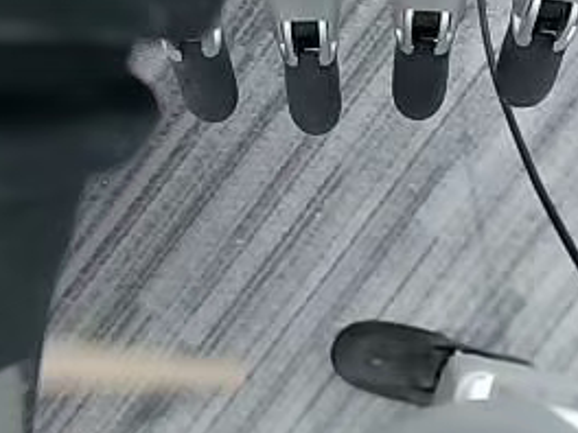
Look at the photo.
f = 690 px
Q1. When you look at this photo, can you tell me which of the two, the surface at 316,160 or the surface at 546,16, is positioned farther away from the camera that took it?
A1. The surface at 316,160.

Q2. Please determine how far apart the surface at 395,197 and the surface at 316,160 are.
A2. ~3.2 inches.

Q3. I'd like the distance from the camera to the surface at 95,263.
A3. ~26.0 inches.

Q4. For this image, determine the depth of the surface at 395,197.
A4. ~24.7 inches.

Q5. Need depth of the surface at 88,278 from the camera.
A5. ~26.0 inches.

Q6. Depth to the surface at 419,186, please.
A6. ~24.6 inches.

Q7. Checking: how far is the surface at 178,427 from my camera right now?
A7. ~24.3 inches.

